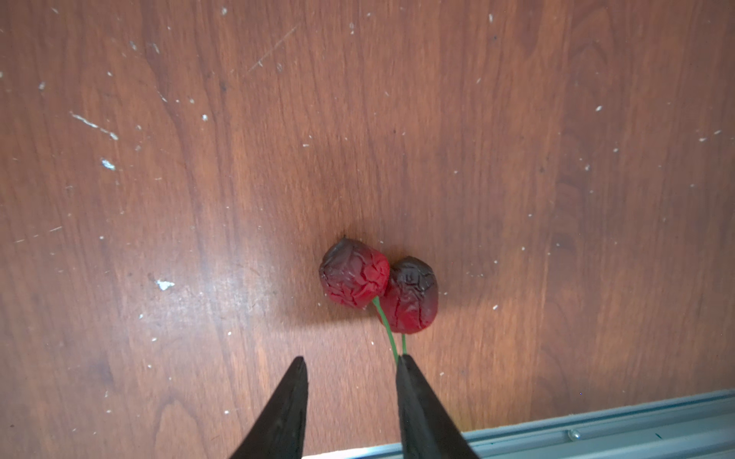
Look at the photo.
- camera-to-bench at <159, 159> distance: 11.8 cm
- pixel <239, 349> depth: 13.6 cm
- dist the bench at <159, 159> to pixel <239, 349>: 9.6 cm
- lens-to-pixel <402, 128> distance: 12.7 cm
- pixel <370, 96> to pixel <308, 413> straight line: 16.2 cm
- sensor-to-pixel <338, 339> distance: 14.0 cm
- pixel <542, 117> to pixel <402, 128> straight line: 7.4 cm
- range to pixel <134, 84>: 11.2 cm
